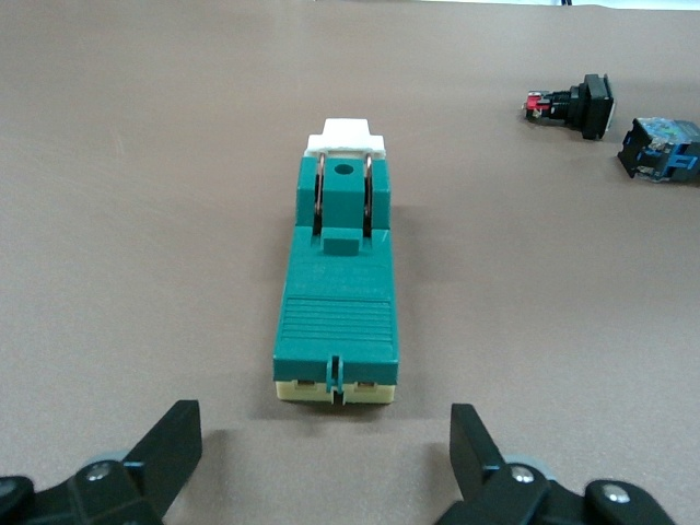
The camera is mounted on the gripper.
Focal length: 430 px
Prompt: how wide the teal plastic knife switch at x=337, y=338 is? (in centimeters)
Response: 4.2 cm

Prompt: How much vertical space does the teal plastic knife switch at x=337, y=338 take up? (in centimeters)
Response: 4.9 cm

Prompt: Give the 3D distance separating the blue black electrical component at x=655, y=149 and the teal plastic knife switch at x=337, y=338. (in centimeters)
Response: 26.2 cm

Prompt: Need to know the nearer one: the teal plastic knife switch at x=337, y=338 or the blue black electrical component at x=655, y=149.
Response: the teal plastic knife switch

